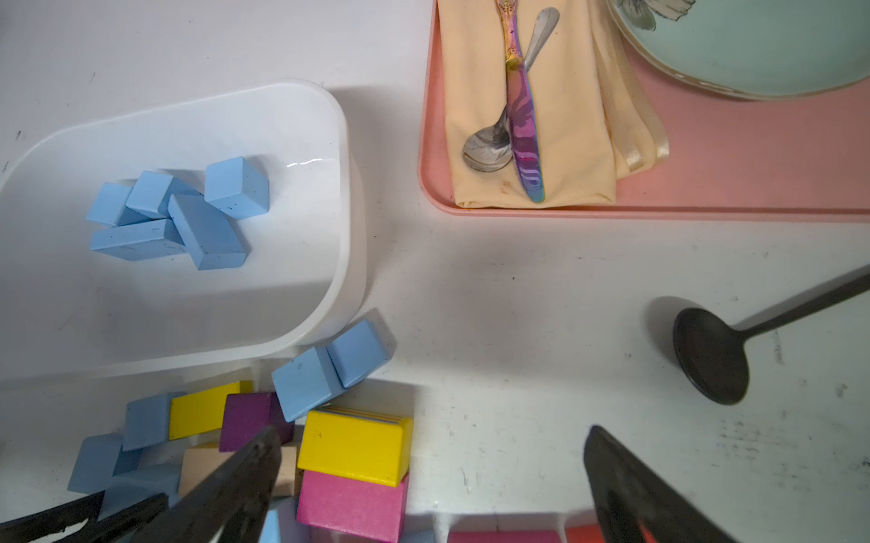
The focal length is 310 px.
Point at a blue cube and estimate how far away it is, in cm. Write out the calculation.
Position in the image: (306, 381)
Edges: (291, 360), (317, 406)
Span in the image = √((317 - 291)² + (406 - 360)²) = 53 px
Physical span ≈ 3.0 cm
Depth = focal length × physical span / span in the image = 310 × 3.0 / 53 = 17.5 cm
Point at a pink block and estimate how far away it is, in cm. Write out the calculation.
Position in the image: (349, 506)
Edges: (300, 496), (404, 509)
Span in the image = √((404 - 300)² + (509 - 496)²) = 105 px
Physical span ≈ 6.1 cm
Depth = focal length × physical span / span in the image = 310 × 6.1 / 105 = 18.0 cm
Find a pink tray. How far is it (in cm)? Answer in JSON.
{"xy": [766, 161], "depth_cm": 20.7}
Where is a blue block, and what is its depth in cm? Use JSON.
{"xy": [237, 185], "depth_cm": 22.0}
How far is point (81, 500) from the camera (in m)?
0.168
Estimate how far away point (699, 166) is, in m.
0.212
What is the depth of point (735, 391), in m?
0.165
